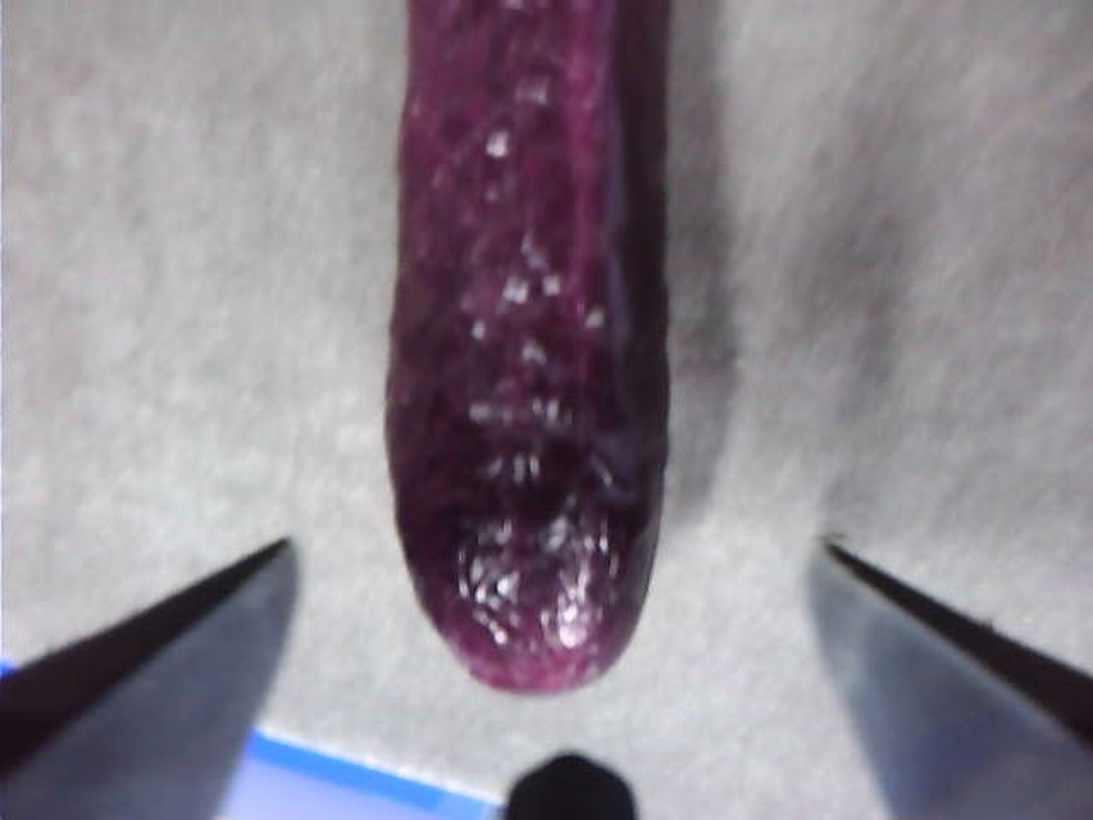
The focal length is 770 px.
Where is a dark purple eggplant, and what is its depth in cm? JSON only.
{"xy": [530, 374], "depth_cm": 11.1}
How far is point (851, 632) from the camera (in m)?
0.117
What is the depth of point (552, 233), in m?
0.108
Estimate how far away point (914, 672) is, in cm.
10.2
